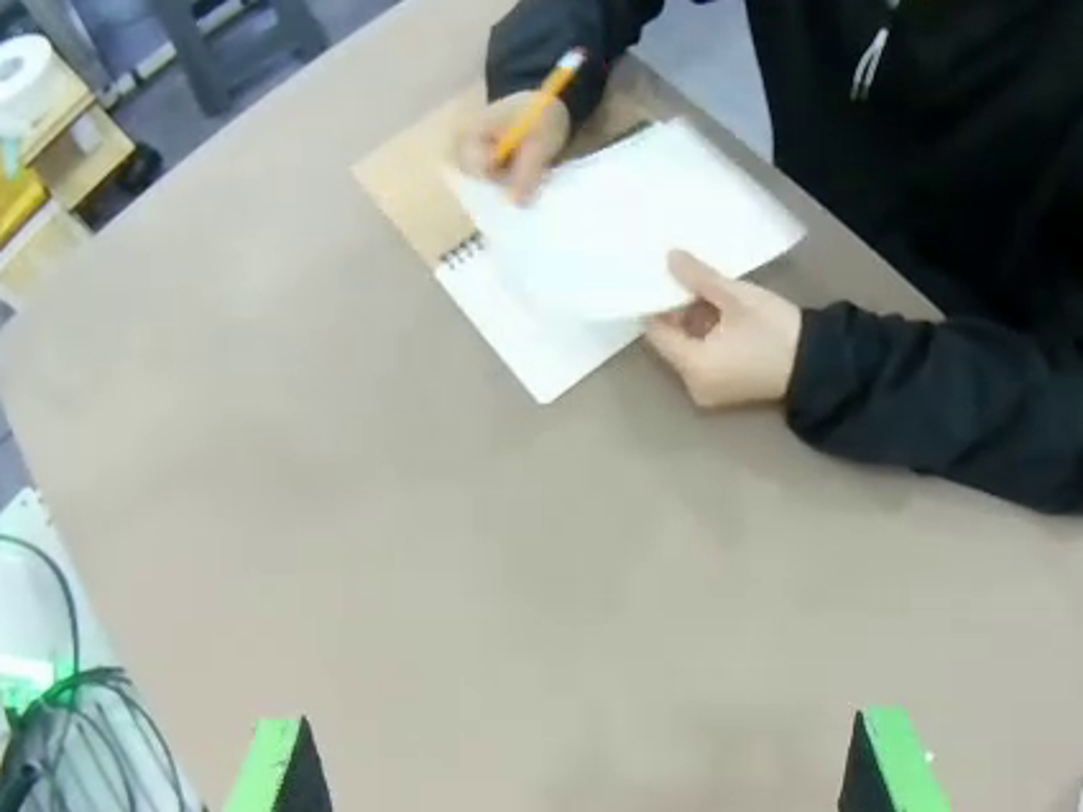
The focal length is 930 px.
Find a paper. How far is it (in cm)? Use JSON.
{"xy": [581, 251], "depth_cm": 63.8}
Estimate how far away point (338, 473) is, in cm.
60.7
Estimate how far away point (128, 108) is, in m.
1.965
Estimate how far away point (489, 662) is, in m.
0.562
